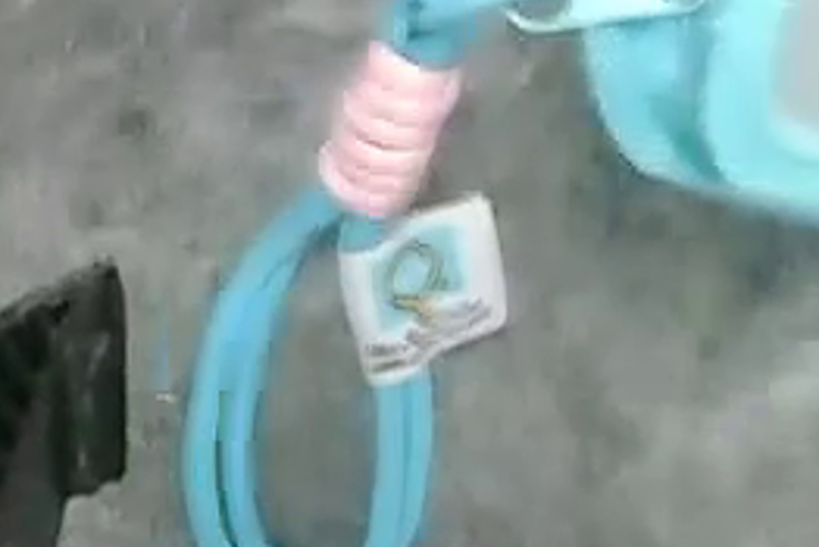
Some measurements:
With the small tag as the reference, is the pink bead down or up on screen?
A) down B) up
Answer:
B) up
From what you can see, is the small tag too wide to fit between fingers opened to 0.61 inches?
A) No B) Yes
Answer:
B) Yes
